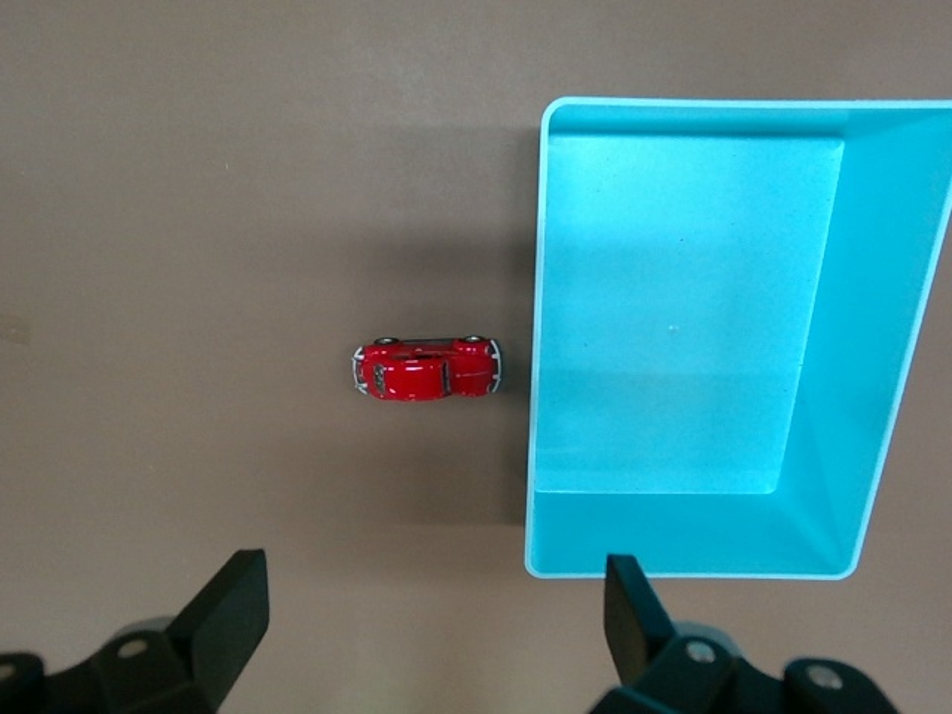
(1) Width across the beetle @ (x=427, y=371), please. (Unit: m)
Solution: 0.049 m
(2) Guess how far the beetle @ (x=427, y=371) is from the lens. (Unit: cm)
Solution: Its depth is about 42.8 cm.
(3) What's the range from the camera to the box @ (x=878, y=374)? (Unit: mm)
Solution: 386 mm from the camera.
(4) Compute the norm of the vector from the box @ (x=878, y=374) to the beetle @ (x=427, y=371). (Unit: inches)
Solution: They're about 12.3 in apart.
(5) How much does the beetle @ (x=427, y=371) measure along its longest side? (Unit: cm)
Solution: I'd put the beetle @ (x=427, y=371) at 11.5 cm.
